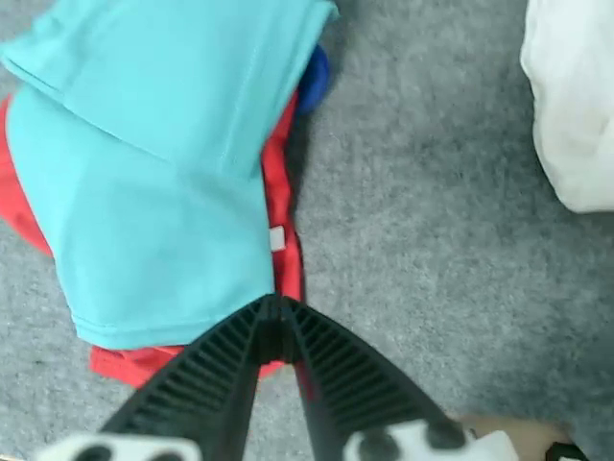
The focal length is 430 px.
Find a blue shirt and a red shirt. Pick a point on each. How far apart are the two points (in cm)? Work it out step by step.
Blue shirt: at (316, 72), depth ≈ 22.8 cm
Red shirt: at (285, 226), depth ≈ 25.3 cm
Difference in the image plane ≈ 8.2 cm
Depth difference = 25.3 - 22.8 = 2.5 cm
Distance = sqrt(difference in the image plane^2 + depth difference^2) = sqrt(8.2^2 + 2.5^2) = 8.6 cm
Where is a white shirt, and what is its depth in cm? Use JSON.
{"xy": [576, 107], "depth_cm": 21.0}
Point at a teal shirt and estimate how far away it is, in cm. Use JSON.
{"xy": [164, 183], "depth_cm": 21.4}
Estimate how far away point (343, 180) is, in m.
0.26
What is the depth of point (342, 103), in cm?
25.5
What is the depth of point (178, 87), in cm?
20.0
